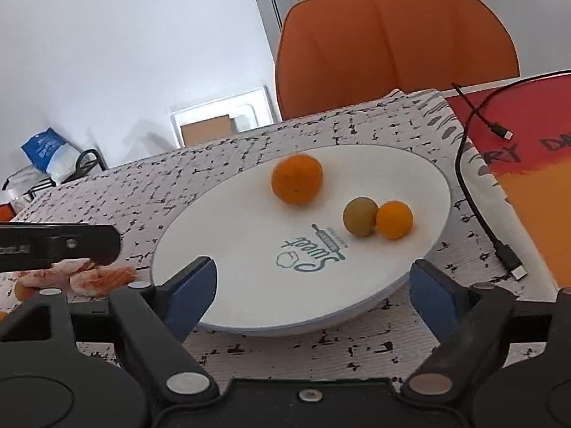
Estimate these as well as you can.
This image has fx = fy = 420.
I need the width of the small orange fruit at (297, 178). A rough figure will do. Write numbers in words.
Thirty-nine millimetres.

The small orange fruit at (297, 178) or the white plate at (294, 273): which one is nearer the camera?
The white plate.

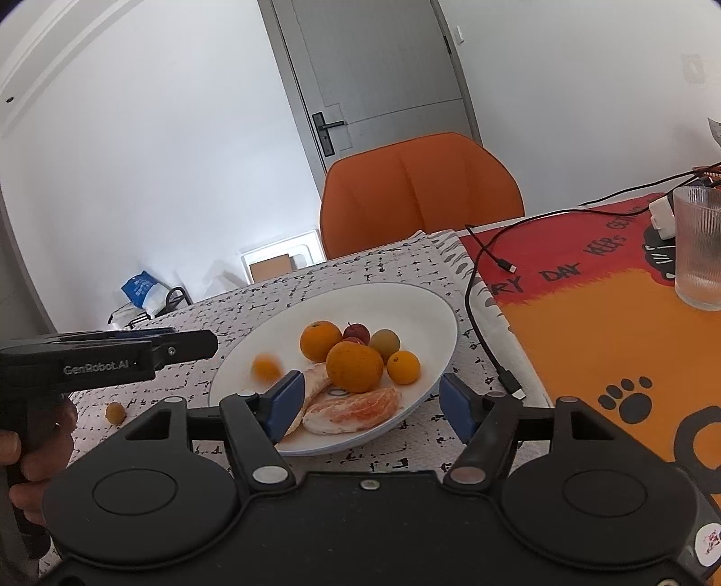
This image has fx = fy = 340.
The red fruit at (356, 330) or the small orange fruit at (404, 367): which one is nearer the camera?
The small orange fruit.

